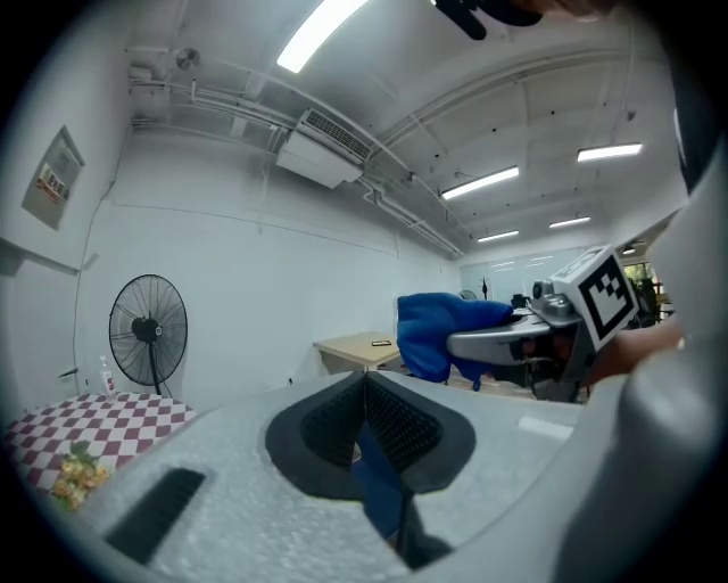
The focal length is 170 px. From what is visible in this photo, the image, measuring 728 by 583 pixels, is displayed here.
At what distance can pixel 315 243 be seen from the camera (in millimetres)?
2231

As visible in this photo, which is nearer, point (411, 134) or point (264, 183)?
point (264, 183)

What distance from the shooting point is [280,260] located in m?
1.871

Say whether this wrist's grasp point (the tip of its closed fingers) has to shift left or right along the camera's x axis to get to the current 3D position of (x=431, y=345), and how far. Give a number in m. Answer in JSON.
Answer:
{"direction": "right", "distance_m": 0.062}

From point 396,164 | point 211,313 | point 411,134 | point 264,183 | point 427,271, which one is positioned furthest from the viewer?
point 427,271

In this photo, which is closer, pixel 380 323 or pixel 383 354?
pixel 383 354

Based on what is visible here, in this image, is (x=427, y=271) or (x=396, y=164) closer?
(x=396, y=164)

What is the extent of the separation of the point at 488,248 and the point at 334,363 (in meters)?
6.580

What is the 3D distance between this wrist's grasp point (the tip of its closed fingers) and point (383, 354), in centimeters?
150.6

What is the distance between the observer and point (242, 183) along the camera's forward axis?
1543 mm

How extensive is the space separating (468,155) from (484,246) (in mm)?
4284

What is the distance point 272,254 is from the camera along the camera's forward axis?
1803 mm

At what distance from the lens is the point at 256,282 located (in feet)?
5.430

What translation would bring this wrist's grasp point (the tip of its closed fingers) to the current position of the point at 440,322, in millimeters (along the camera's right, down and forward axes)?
(67, -17, 48)

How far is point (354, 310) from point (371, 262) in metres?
0.925

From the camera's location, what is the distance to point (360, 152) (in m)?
1.735

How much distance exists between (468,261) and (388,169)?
5.041 m

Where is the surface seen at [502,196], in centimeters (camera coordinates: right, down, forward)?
(397.0, -256.3, 381.6)

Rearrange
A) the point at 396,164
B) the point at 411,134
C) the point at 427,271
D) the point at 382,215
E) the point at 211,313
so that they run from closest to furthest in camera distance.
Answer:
1. the point at 211,313
2. the point at 411,134
3. the point at 396,164
4. the point at 382,215
5. the point at 427,271

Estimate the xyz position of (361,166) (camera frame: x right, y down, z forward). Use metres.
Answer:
(-0.042, -1.635, 2.089)

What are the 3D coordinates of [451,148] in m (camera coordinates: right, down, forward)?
(1.536, -2.424, 2.364)

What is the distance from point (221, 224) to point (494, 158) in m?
4.565

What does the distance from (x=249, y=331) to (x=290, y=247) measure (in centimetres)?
107.4

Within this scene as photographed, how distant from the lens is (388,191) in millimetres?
2695

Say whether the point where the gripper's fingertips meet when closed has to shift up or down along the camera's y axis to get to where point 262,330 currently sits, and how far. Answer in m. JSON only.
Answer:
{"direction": "down", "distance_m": 0.435}

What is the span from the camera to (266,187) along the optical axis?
1.761 metres

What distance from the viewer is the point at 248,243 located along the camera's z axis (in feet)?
5.285
